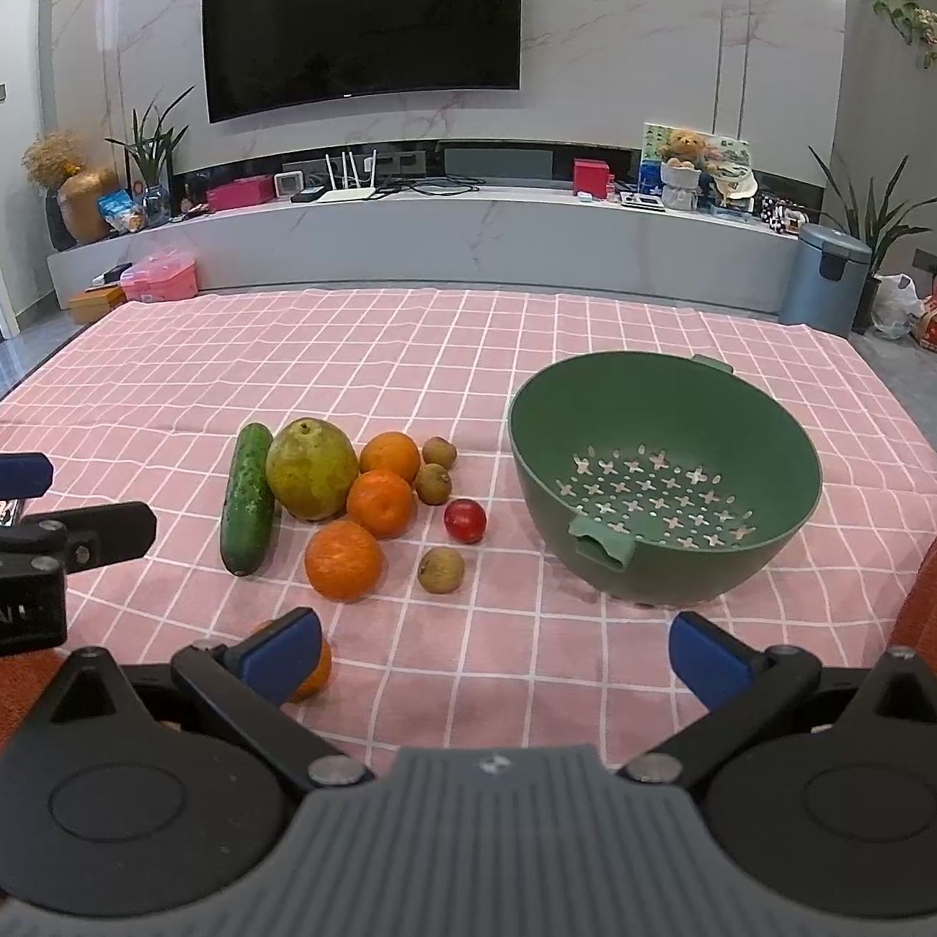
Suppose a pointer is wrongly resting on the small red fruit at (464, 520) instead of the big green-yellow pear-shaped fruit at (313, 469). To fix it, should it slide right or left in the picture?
Left

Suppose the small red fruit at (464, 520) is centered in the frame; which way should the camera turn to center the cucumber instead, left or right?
Left

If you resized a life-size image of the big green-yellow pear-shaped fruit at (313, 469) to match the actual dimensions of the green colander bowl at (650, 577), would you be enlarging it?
Yes

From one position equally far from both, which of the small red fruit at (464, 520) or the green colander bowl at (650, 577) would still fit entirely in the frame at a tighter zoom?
The small red fruit

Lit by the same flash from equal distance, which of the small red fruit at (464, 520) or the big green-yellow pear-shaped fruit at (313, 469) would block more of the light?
The big green-yellow pear-shaped fruit

